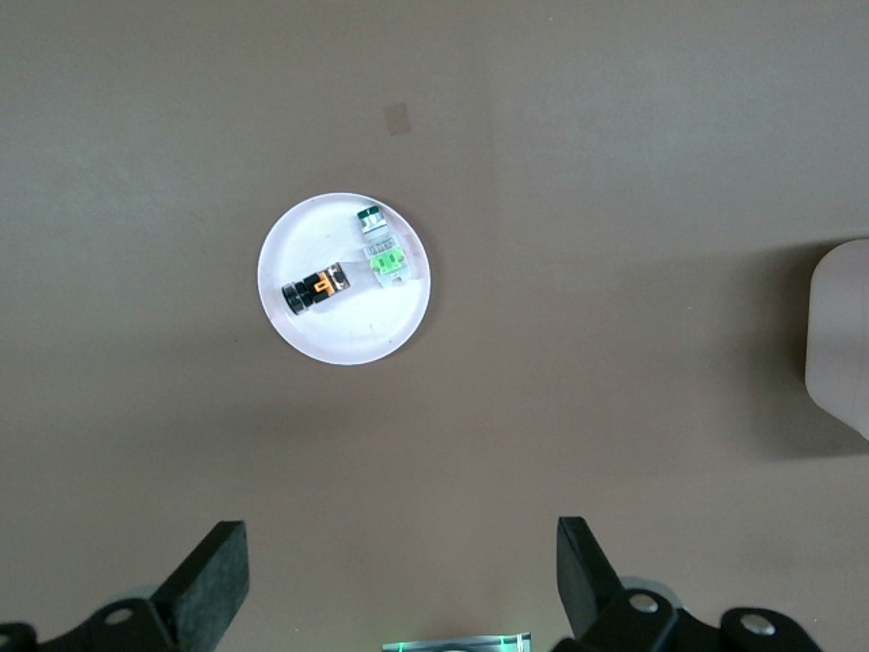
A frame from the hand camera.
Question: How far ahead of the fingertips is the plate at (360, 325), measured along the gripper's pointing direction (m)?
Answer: 0.428 metres from the fingertips.

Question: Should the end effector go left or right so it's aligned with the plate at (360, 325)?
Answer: Left.

